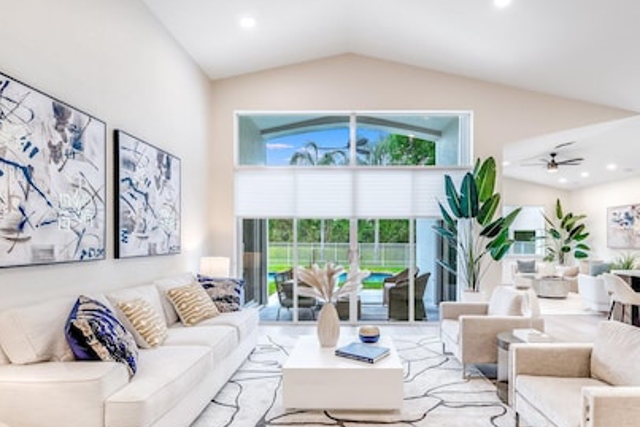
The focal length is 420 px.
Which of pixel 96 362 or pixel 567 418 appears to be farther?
pixel 96 362

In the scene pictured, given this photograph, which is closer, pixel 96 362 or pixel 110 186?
pixel 96 362

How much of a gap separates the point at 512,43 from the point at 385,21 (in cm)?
143

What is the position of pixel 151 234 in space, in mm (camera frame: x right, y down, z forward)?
(-1625, 214, 4271)

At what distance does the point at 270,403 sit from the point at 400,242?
3285mm

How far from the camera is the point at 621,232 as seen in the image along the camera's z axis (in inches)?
338

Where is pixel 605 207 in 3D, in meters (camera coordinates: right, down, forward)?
(6.55, -0.14, 9.23)

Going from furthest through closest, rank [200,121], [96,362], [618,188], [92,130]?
[618,188]
[200,121]
[92,130]
[96,362]

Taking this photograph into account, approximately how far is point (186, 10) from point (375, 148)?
282 centimetres

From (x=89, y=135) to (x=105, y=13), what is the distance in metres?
1.07

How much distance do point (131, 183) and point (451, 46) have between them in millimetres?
3834

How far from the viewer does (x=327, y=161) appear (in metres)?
6.02

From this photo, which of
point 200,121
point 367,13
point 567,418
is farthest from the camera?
point 200,121

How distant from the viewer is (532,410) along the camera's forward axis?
2.37 m

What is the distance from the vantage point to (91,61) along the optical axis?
3511 mm

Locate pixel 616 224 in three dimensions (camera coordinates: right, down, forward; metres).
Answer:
(6.48, 0.25, 8.75)

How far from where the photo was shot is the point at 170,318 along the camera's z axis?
4054 mm

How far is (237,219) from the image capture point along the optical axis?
610 centimetres

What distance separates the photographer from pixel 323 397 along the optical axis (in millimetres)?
2932

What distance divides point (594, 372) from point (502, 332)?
44.0 inches

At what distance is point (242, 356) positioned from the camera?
4013 mm

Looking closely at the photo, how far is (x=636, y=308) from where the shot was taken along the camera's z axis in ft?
16.7

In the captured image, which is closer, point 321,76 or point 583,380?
point 583,380
